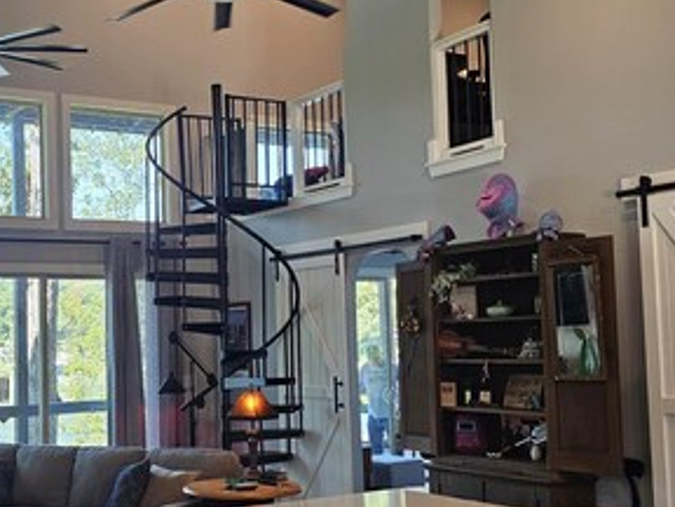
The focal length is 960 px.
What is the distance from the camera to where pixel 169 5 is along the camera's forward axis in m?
9.80

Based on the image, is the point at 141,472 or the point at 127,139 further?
the point at 127,139

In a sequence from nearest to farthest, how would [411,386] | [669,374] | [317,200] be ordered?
[669,374]
[411,386]
[317,200]

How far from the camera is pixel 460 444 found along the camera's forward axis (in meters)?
6.69

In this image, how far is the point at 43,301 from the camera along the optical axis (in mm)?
8796

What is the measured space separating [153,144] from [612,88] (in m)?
4.79

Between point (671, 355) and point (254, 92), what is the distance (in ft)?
18.8

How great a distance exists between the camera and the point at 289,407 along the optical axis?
321 inches

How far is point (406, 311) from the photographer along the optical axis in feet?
23.1

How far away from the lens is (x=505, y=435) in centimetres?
660

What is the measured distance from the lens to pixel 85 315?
356 inches

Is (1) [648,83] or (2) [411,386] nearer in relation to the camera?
(1) [648,83]

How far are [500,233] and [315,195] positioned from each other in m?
2.37

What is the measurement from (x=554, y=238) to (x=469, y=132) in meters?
1.63

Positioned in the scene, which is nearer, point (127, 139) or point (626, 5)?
point (626, 5)

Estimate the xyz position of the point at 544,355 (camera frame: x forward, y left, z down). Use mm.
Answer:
(5879, -1201, 608)

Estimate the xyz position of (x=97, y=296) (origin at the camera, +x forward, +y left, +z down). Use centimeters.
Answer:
(913, 235, 42)

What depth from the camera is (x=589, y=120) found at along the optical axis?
20.3 feet

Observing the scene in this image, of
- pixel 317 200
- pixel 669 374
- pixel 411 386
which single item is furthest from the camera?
pixel 317 200

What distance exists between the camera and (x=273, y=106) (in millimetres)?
10211

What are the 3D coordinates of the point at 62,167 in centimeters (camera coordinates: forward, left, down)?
(883, 260, -81)

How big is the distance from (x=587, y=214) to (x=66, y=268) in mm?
4899

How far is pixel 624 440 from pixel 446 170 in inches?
90.1
